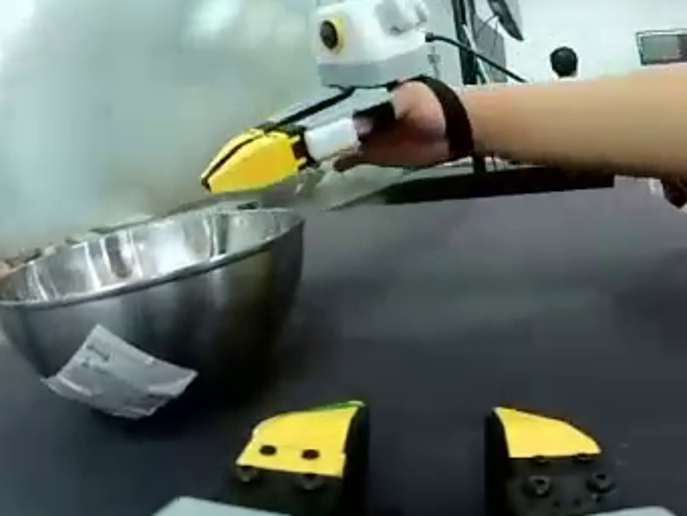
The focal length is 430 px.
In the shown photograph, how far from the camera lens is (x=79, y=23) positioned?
456 millimetres

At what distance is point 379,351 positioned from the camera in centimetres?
26.1

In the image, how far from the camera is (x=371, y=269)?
1.447 ft

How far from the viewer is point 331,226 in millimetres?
742

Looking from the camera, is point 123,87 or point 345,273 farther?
point 123,87

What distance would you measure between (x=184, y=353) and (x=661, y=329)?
255 mm

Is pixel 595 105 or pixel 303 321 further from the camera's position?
pixel 303 321

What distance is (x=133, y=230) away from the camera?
0.976 ft

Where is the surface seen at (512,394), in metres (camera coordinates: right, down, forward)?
(0.079, 0.067, 0.187)

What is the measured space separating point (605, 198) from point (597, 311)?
46.4 cm

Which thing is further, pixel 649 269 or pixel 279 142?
pixel 649 269

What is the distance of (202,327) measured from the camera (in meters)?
0.169

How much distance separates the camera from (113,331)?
147 mm

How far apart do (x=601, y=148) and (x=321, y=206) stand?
2.922 feet

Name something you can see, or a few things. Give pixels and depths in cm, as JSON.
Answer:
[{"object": "white paper label", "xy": [121, 371], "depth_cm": 15.7}, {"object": "black counter", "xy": [605, 369], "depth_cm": 18.2}]

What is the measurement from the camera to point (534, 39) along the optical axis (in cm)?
324.8

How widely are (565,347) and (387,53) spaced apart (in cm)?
22.4

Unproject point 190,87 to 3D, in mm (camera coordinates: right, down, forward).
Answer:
(-281, -292, 680)
